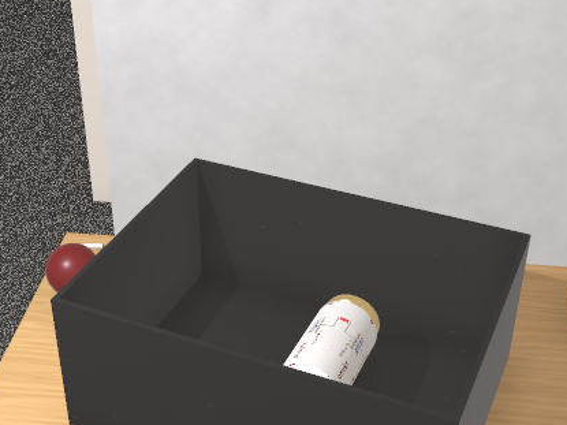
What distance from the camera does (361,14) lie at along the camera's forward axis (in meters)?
1.378

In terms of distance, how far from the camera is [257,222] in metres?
1.166

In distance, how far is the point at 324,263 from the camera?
1157 millimetres

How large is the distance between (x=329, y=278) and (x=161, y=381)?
30.6cm

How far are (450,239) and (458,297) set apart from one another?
0.076 metres

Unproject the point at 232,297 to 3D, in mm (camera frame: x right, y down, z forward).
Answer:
(-63, 105, 1207)

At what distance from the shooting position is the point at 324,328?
1.010 m

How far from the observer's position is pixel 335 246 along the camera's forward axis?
113.8cm

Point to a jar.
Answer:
[338, 339]

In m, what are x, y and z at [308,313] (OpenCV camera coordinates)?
(0.030, 0.123, 1.181)

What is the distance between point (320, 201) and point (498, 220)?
0.521 meters

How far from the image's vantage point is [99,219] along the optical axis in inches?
106.09

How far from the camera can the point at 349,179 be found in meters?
1.527

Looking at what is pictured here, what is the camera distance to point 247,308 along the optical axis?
1189 mm
